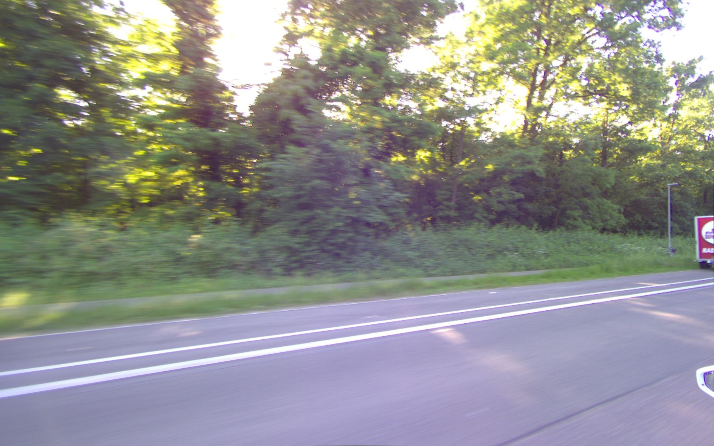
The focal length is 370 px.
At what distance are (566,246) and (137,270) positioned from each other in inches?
834

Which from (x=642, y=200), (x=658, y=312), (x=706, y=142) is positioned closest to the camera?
(x=658, y=312)

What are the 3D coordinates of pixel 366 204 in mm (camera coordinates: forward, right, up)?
(14016, 265, 758)

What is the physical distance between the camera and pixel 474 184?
84.9ft

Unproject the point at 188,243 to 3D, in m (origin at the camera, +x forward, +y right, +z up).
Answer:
(11.98, -5.61, -0.56)

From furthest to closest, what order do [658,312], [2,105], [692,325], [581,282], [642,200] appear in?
1. [642,200]
2. [2,105]
3. [581,282]
4. [658,312]
5. [692,325]

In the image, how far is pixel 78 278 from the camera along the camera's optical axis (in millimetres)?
9714

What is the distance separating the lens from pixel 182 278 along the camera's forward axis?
10989 millimetres

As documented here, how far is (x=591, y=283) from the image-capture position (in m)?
11.2

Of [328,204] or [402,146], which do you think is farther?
[402,146]

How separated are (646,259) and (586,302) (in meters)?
13.9

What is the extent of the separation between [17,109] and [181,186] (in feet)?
58.4

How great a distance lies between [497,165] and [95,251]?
18.2 meters

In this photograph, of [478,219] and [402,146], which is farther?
[478,219]

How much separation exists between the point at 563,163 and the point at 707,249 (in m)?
10.7

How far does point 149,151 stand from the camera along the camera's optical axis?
46.6 ft

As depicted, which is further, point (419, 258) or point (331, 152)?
point (419, 258)

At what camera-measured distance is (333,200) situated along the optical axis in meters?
13.5

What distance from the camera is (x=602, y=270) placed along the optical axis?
15134 millimetres

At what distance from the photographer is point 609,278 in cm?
1252

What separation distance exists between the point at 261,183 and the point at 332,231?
4611 millimetres

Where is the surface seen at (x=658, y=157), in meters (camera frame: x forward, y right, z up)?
(35.70, 29.11, 6.37)

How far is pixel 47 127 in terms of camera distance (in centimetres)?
1478
